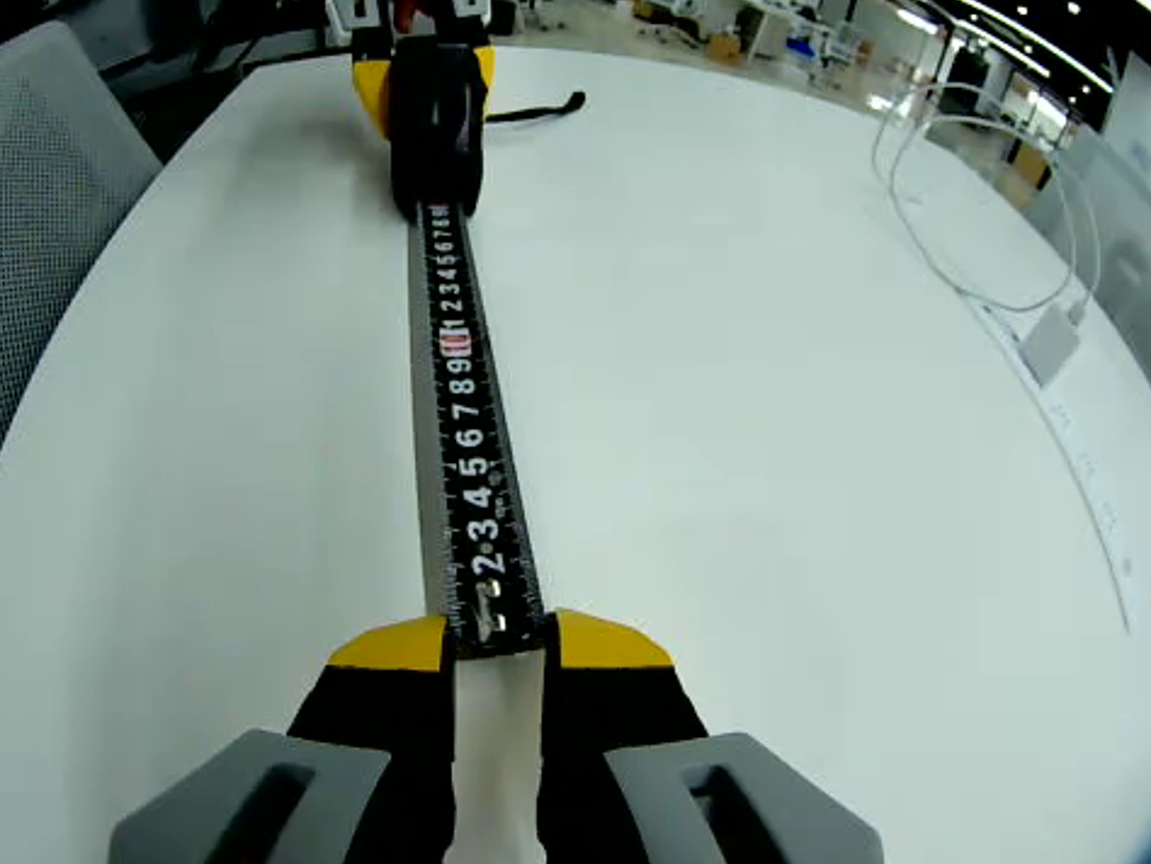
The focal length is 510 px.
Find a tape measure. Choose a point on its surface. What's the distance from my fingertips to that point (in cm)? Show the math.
Where the fingertips would meet: pixel (518, 593), depth ≈ 12.5 cm
Tape measure: pixel (472, 501), depth ≈ 13.8 cm
Forward = object depth - fingertip depth = 13.8 - 12.5 = 1.3 cm
Right of the fingertips ≈ -1.3 cm
Down from the fingertips ≈ -2.2 cm
Straight-line distance = sqrt(forward^2 + right^2 + down^2) = sqrt(1.3^2 + (-1.3)^2 + (-2.2)^2) = 2.9 cm
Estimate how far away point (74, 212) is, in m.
0.23
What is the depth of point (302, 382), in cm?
17.8
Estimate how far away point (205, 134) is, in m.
0.35
